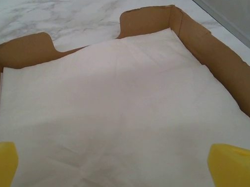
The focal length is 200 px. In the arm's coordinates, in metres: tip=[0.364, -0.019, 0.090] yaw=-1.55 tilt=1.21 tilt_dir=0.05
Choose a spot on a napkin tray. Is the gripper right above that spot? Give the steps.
Napkin tray: at (17, 51)
Where the gripper would land: (118, 186)
Offset right in the picture ~ -0.103 m
Offset up in the picture ~ 0.123 m
Picture right, in the arm's axes = (cos(yaw), sin(yaw)) = (cos(-1.55), sin(-1.55)) = (0.021, -1.000)
Picture up, in the arm's axes = (-sin(yaw), cos(yaw)) = (1.000, 0.021)
Move = offset right * picture right + offset up * picture up = -0.103 * (0.021, -1.000) + 0.123 * (1.000, 0.021) = (0.121, 0.106) m
New position = tip + move = (0.364, -0.019) + (0.121, 0.106) = (0.485, 0.087) m
Length of the move = sqrt(0.121**2 + 0.106**2) = 0.161 m
Lined up (within 0.02 m)? 0.161 >= 0.02, so no
